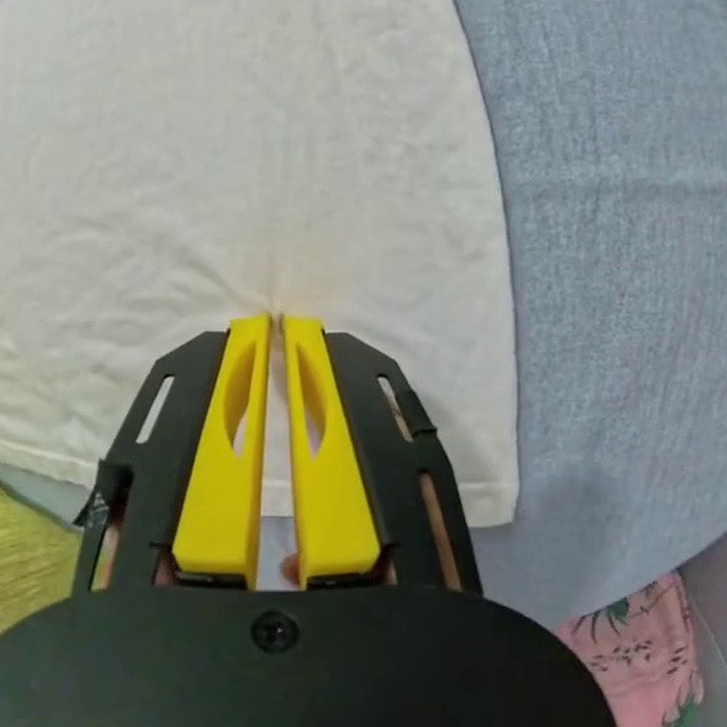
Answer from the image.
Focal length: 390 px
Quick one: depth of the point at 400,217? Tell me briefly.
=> Roughly 0.196 meters from the viewpoint.
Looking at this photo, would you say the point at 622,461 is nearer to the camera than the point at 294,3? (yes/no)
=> no
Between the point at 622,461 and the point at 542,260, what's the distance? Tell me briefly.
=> Best guess: 0.147 meters.
